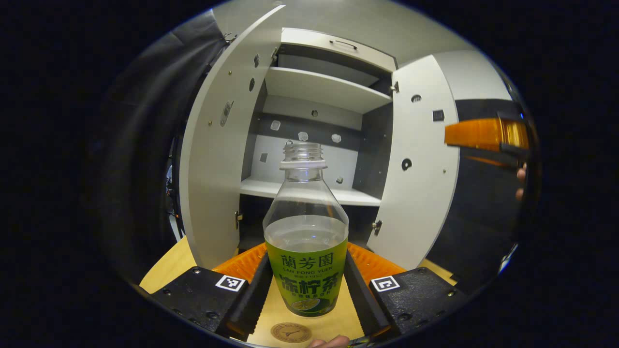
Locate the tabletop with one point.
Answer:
[162,268]

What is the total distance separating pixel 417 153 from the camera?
351 millimetres

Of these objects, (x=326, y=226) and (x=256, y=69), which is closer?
(x=326, y=226)

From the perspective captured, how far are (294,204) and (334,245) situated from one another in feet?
0.141

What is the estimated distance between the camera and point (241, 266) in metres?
0.090

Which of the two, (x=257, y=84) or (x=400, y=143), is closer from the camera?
(x=257, y=84)

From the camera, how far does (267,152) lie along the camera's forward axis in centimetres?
64.2

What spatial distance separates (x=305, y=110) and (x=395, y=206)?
587mm

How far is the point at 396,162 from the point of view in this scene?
17.32 inches

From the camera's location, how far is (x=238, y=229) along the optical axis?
15.78 inches

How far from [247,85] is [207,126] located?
6.80 inches

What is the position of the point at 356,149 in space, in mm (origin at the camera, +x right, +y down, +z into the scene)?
(232, -153, 729)

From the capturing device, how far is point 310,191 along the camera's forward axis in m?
0.107

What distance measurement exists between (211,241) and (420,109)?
0.628m

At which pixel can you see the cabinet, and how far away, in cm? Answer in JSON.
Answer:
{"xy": [314, 92], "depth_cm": 55.1}

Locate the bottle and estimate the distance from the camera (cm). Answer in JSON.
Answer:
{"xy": [305, 232], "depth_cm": 9.5}

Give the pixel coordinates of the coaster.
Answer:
(290, 332)

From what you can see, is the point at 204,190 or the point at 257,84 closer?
the point at 204,190

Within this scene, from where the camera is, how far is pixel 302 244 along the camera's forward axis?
9.1 centimetres

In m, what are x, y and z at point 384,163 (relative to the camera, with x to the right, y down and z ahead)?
(0.271, -0.055, 0.512)

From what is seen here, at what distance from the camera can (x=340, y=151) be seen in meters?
0.717
